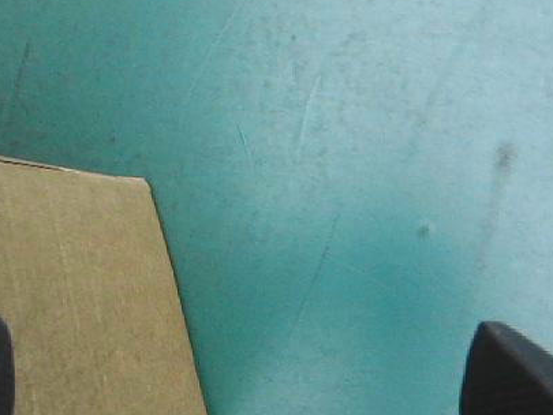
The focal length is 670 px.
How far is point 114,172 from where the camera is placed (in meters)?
0.270

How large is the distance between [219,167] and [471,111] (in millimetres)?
96

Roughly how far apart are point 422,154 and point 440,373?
0.260 ft

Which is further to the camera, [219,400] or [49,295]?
[219,400]

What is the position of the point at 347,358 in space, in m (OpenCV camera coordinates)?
(0.026, 0.056, 0.256)

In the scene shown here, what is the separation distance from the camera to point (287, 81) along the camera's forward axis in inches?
10.18

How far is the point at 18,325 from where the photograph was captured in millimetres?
152

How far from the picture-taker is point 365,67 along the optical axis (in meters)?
0.254

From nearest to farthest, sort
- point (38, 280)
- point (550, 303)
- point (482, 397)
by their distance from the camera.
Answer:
point (482, 397), point (38, 280), point (550, 303)

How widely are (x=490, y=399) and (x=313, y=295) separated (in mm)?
146

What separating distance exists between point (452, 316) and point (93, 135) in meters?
0.155

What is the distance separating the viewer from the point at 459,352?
25.0 centimetres

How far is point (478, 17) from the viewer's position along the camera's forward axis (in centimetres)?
24.7

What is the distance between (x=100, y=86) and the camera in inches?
10.65

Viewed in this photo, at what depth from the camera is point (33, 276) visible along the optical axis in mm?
164

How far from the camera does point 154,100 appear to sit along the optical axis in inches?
10.53

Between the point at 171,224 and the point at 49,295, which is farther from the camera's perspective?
the point at 171,224

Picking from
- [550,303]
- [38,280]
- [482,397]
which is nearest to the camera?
[482,397]

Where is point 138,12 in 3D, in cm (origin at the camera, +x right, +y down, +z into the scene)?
(-5.6, -7.9, 26.7)

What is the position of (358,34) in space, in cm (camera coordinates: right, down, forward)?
(3.1, -6.5, 25.4)

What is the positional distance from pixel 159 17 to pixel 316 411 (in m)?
0.165

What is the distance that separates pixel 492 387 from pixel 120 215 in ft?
0.486

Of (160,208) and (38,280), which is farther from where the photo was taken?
(160,208)
